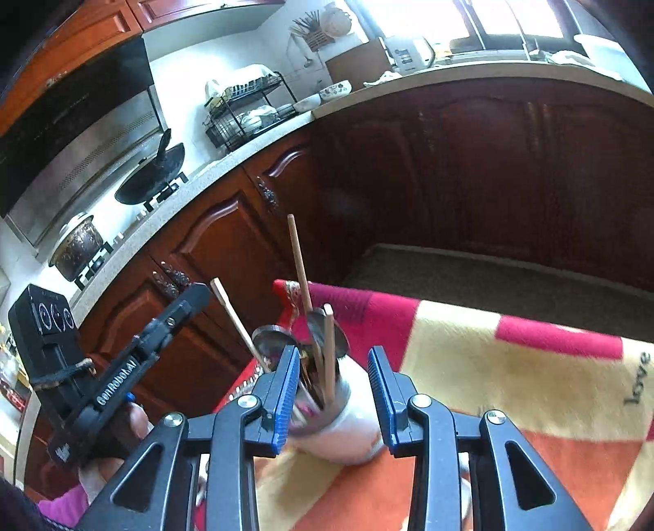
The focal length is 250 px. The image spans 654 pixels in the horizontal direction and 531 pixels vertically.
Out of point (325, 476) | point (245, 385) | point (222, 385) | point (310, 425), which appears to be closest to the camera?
point (310, 425)

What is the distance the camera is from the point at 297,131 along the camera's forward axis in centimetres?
82.8

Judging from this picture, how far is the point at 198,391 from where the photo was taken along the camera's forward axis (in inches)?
28.74

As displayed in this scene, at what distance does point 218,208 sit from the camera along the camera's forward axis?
0.689 meters

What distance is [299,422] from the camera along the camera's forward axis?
16.6cm

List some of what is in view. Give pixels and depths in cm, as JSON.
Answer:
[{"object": "cup", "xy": [348, 425], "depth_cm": 17.8}]

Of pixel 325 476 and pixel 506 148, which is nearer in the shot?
pixel 325 476

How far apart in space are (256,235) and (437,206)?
26.77 inches

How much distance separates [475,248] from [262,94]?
1420mm

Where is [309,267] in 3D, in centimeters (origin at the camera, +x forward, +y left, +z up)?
(101.1, 7.7, 8.6)

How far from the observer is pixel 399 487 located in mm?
192

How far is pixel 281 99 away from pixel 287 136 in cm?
69.5

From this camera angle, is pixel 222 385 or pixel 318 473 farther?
pixel 222 385

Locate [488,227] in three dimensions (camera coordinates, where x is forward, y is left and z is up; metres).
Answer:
(0.788, -0.596, 0.232)

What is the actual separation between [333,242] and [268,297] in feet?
1.258

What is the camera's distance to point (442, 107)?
556 mm

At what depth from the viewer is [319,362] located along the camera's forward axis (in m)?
0.166

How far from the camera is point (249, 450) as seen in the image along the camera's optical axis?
0.065 m
